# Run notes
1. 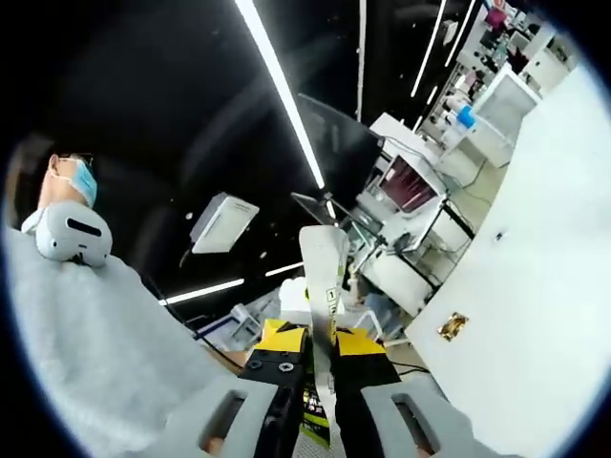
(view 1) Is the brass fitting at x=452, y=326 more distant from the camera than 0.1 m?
yes
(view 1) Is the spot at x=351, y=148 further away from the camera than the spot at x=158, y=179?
no
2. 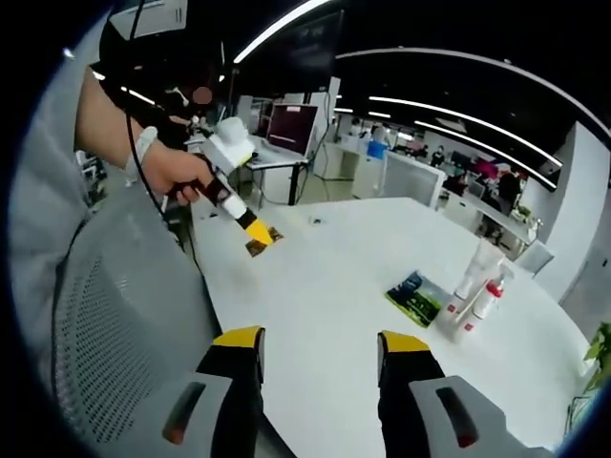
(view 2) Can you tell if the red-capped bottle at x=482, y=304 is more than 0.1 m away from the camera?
yes
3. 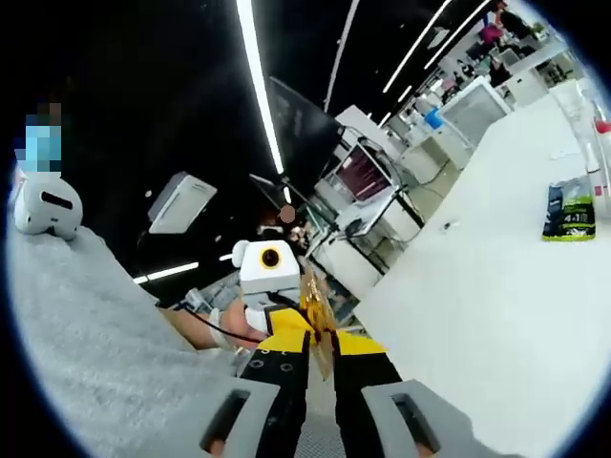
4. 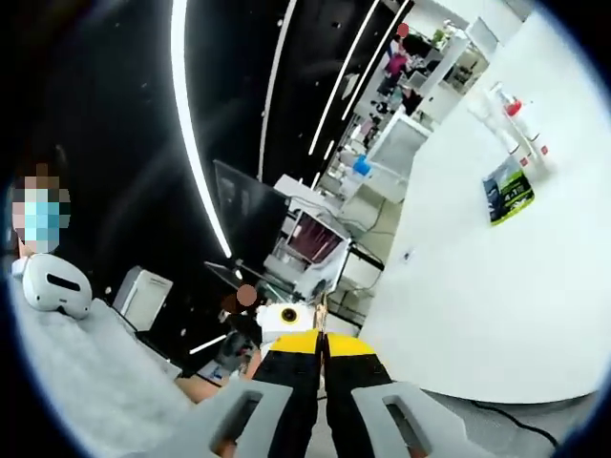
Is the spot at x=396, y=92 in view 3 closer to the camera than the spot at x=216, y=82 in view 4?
no
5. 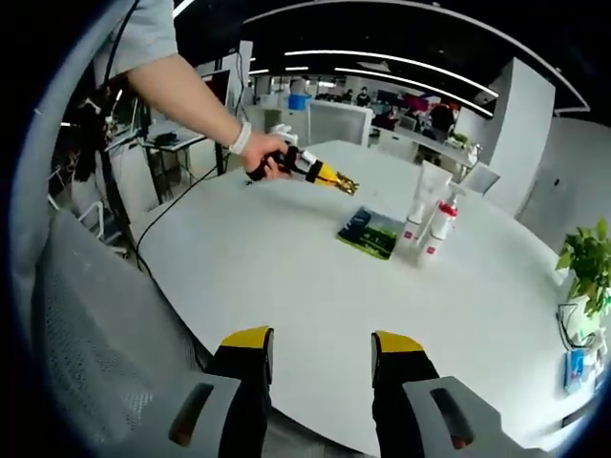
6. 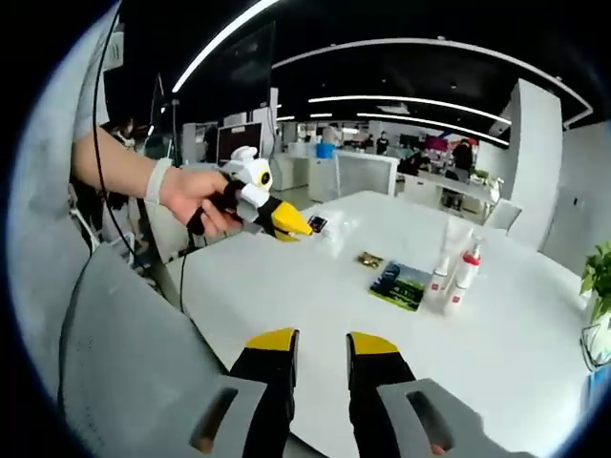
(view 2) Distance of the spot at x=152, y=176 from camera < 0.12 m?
no
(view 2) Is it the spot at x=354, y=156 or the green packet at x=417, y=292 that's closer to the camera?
green packet at x=417, y=292
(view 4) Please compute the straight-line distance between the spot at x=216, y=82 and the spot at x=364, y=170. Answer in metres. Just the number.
2.48
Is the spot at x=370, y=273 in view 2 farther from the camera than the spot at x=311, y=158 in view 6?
no
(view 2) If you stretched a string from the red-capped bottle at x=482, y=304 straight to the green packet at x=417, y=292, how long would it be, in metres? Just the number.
0.17
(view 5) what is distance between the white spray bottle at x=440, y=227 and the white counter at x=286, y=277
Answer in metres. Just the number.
0.27
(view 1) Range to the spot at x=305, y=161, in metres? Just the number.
3.49
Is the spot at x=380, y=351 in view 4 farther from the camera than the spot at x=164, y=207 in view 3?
no
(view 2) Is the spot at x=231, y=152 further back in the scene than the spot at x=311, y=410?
yes
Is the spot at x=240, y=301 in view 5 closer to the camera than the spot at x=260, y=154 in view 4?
yes
